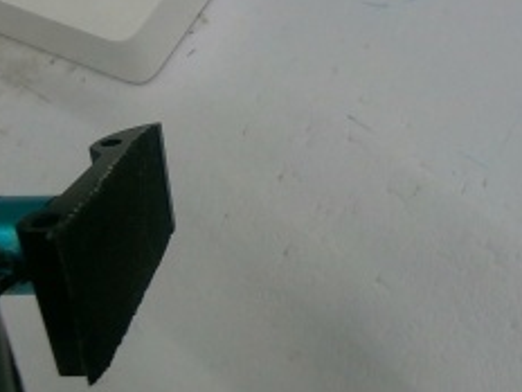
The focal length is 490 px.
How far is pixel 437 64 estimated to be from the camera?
8.96 inches

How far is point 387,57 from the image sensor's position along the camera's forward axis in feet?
0.758

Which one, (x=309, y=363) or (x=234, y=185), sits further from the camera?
(x=234, y=185)

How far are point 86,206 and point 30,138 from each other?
166 millimetres

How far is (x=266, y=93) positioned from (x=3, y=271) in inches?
6.41

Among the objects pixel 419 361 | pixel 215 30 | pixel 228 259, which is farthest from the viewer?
pixel 215 30

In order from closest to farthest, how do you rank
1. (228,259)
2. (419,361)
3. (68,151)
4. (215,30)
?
(419,361) < (228,259) < (68,151) < (215,30)

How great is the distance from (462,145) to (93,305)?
17.6cm

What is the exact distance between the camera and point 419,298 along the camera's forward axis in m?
0.183

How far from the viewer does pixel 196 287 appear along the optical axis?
192 millimetres

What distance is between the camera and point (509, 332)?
0.175m

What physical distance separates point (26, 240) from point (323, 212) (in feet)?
0.462

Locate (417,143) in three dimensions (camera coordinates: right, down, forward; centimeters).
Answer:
(7.0, -2.3, 21.0)

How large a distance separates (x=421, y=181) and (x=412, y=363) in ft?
0.244

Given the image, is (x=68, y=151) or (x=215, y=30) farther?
(x=215, y=30)

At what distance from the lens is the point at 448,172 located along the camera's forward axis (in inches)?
8.01

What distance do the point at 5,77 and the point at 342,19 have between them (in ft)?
0.540

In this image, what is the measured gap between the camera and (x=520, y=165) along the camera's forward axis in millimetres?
202

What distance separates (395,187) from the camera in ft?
0.664

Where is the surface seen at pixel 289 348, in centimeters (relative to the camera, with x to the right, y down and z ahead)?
(1.1, 5.5, 18.0)

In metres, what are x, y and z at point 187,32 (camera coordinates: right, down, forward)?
(-0.036, -0.081, 0.246)

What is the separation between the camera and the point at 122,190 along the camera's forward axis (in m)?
0.092

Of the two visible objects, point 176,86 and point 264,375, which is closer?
point 264,375
